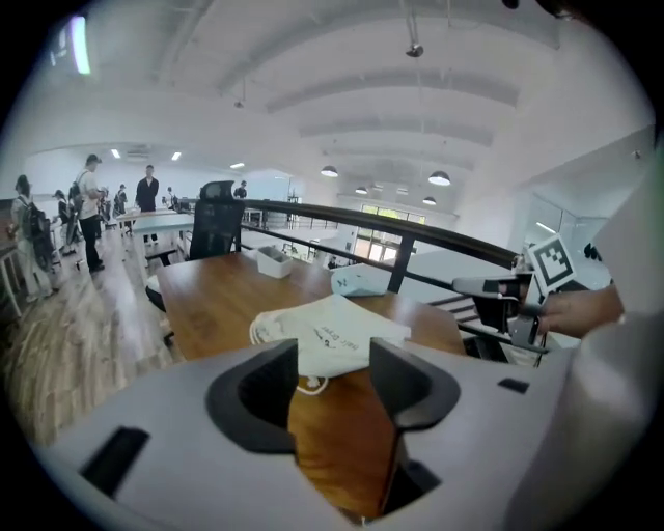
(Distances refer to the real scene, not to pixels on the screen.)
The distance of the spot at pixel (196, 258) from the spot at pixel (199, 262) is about 68 centimetres.
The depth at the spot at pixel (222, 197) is 95 centimetres.
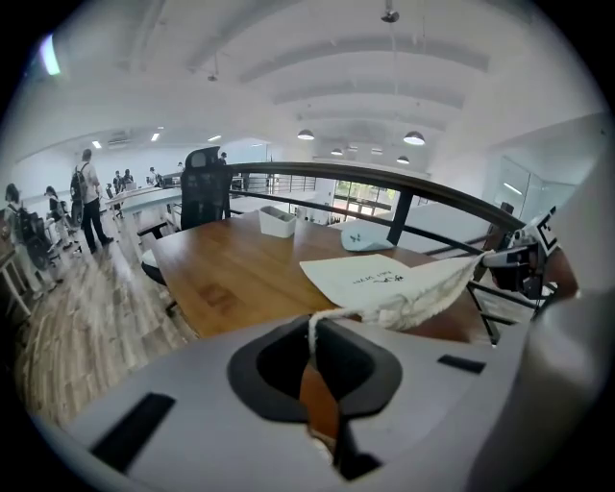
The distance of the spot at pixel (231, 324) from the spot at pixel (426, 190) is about 78 centimetres.
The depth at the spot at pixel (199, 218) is 94 centimetres.
